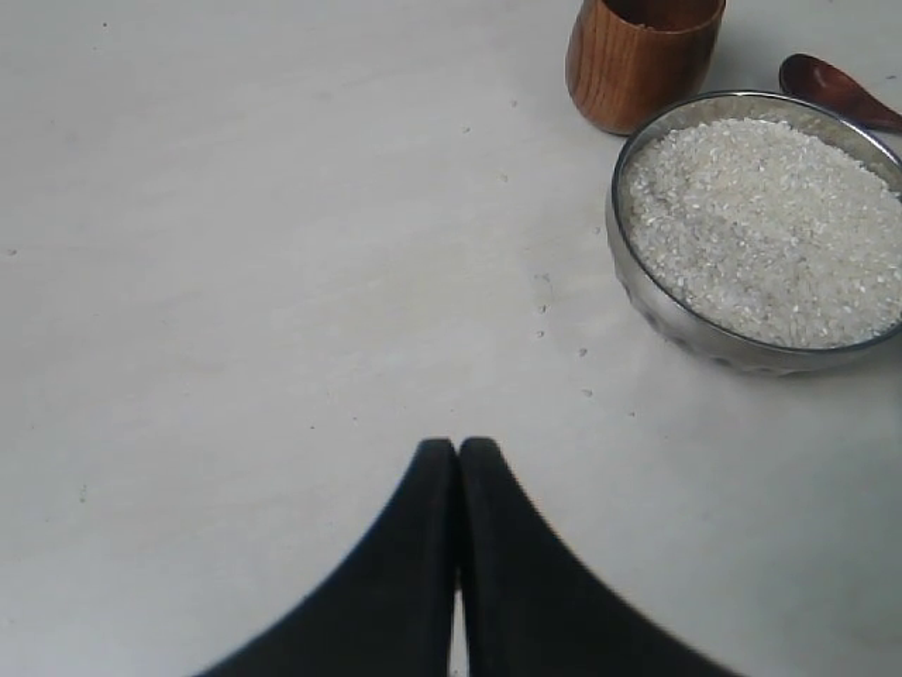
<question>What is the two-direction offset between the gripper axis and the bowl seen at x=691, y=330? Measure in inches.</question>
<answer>3.8 inches right, 1.5 inches down</answer>
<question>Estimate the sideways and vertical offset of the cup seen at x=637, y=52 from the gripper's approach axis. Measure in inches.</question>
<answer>3.6 inches right, 2.7 inches up</answer>
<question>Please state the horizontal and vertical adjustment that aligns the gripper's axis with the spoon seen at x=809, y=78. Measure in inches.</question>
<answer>8.7 inches right, 2.1 inches up</answer>
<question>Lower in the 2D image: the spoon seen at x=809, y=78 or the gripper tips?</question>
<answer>the gripper tips</answer>
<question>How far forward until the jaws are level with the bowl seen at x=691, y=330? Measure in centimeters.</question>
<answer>about 16.3 centimeters</answer>
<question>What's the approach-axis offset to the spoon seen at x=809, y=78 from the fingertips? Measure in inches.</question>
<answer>about 14.0 inches</answer>
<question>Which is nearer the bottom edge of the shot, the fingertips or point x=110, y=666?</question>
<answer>point x=110, y=666</answer>
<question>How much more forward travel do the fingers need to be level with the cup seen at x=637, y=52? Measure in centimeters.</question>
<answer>about 27.0 centimeters</answer>
